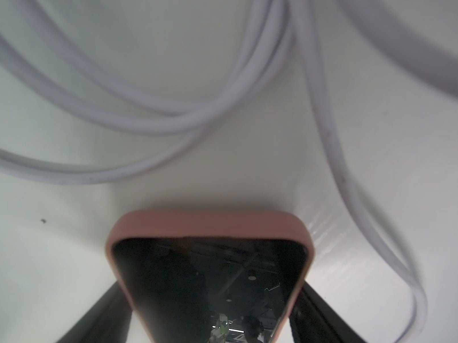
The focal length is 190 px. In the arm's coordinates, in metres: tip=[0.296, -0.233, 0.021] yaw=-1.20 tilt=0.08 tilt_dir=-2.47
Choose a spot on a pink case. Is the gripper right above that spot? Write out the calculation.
Pink case: at (145, 223)
Spot straight below the gripper: (209, 279)
Error right in the picture: about -0.022 m
Error up in the picture: about 0.042 m
Picture right, in the arm's axes = (cos(yaw), sin(yaw)) = (cos(-1.20), sin(-1.20)) = (0.362, -0.932)
Picture up, in the arm's axes = (-sin(yaw), cos(yaw)) = (0.932, 0.362)
Move = error right * picture right + error up * picture up = -0.022 * (0.362, -0.932) + 0.042 * (0.932, 0.362) = (0.031, 0.036) m
New position = tip + move = (0.296, -0.233) + (0.031, 0.036) = (0.327, -0.197) m
Distance to move = sqrt(0.031^2 + 0.036^2) = 0.048 m
Lined up (within 0.02 m)? 0.048 >= 0.02, so no
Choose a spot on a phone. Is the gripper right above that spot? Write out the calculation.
Phone: at (210, 270)
Spot straight below the gripper: (209, 279)
Error right in the picture: about 0.001 m
Error up in the picture: about 0.023 m
Picture right, in the arm's axes = (cos(yaw), sin(yaw)) = (cos(-1.20), sin(-1.20)) = (0.362, -0.932)
Picture up, in the arm's axes = (-sin(yaw), cos(yaw)) = (0.932, 0.362)
Move = error right * picture right + error up * picture up = 0.001 * (0.362, -0.932) + 0.023 * (0.932, 0.362) = (0.022, 0.007) m
New position = tip + move = (0.296, -0.233) + (0.022, 0.007) = (0.318, -0.226) m
Distance to move = sqrt(0.022^2 + 0.007^2) = 0.023 m
Lined up (within 0.02 m)? 0.023 >= 0.02, so no
